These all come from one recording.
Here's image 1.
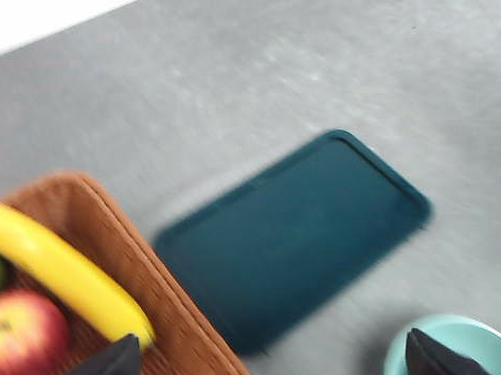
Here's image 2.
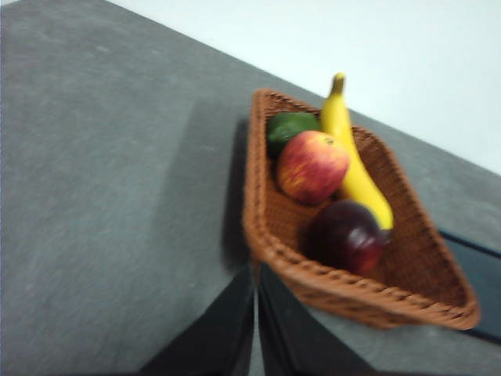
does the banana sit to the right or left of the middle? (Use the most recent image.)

Right.

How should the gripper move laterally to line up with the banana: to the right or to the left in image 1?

Left.

